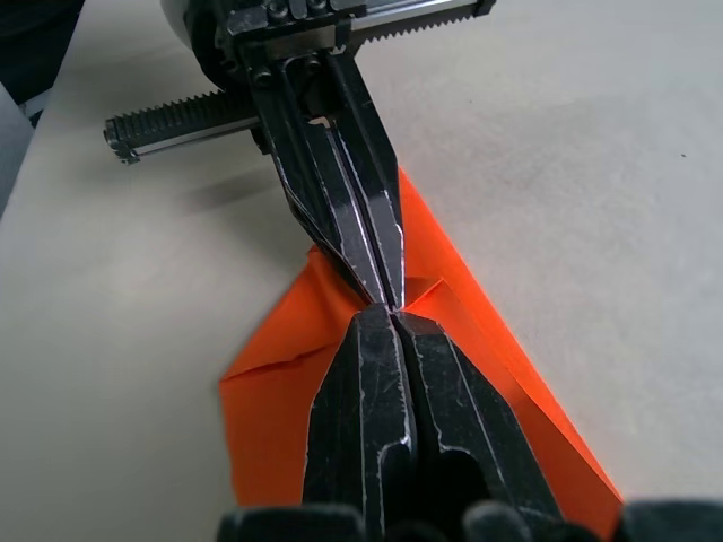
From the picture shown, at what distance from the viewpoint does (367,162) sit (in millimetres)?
114

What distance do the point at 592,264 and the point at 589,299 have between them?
0.012m

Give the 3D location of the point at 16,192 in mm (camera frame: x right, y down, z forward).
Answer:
(-130, -29, 163)

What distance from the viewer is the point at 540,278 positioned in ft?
0.380

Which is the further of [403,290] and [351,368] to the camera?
[403,290]

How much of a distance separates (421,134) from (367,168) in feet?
0.179

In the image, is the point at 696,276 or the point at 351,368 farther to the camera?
the point at 696,276

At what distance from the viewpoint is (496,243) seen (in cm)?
12.4

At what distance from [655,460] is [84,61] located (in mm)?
283

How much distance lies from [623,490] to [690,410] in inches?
0.98

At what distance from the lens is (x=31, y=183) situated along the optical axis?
6.50 inches

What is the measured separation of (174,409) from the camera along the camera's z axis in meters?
0.106

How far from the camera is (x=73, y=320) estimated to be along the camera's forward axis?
0.125 metres

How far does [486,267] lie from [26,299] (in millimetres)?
135

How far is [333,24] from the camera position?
0.112m

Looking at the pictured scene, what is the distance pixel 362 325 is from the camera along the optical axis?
8.6 cm

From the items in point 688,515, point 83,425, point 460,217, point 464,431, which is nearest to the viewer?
point 688,515

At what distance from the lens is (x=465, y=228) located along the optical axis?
0.129 m

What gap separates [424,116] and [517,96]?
3.8cm

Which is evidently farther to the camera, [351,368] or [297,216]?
[297,216]

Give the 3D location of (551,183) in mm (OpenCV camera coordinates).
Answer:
(60, -27, 139)

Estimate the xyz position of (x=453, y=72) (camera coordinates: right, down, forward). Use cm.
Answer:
(3.8, -8.3, 18.5)

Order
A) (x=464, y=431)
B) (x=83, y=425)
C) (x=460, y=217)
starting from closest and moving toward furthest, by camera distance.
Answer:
1. (x=464, y=431)
2. (x=83, y=425)
3. (x=460, y=217)
